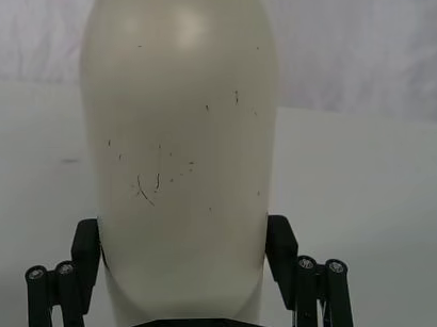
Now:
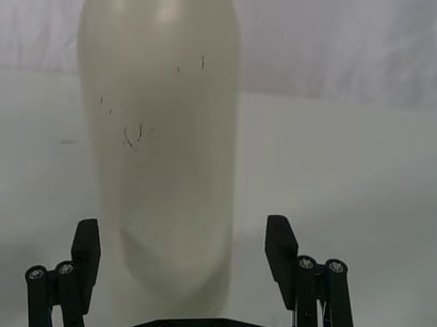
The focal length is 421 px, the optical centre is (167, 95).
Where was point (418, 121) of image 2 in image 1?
out of view
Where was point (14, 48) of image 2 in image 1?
[14, 57]
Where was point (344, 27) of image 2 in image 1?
[363, 36]
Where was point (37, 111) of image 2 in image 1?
[37, 126]
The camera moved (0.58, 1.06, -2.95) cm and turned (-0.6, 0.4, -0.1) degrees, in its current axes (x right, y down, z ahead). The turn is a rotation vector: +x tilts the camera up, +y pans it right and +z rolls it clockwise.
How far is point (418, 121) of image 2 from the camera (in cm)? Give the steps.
In image 1: out of view, so can't triangulate
Depth by eye ≈ 44.6 cm
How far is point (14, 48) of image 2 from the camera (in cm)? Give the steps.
In image 1: (14, 57)
Lens distortion: small
Corrected for the turn = (14, 57) rotated by (0.6, -0.4, 0.1) degrees = (11, 52)
Parallax in y = 52 − 48 = 4 px, too small to triangulate
Depth by eye ≈ 66.4 cm
